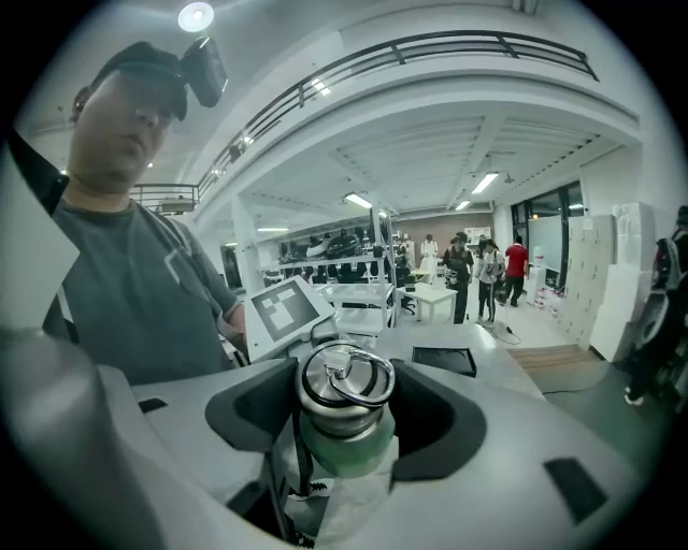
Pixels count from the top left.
> Quick one: pixel column 352, row 400 or pixel column 352, row 314, which is farther out from the camera? Answer in a sentence.
Pixel column 352, row 314 is the farther one.
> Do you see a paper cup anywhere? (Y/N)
N
